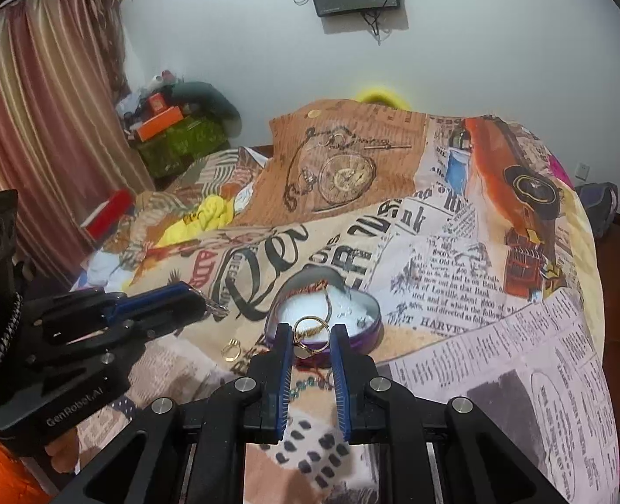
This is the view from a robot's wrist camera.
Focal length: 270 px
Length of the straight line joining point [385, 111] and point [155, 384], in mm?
~805 mm
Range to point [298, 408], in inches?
~7 in
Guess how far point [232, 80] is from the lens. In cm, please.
~138 cm
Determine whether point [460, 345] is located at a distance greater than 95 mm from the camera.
Yes
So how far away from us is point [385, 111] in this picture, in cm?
~68 cm
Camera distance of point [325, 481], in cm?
~14 cm
